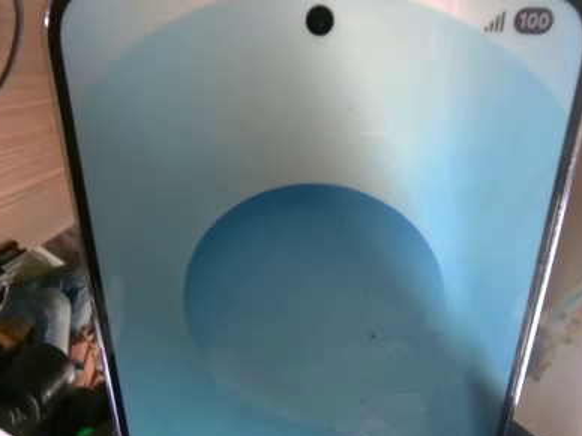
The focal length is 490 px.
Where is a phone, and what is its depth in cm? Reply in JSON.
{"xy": [320, 143], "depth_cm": 6.8}
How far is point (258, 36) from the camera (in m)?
0.06
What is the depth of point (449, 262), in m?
0.07
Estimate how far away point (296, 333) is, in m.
0.08
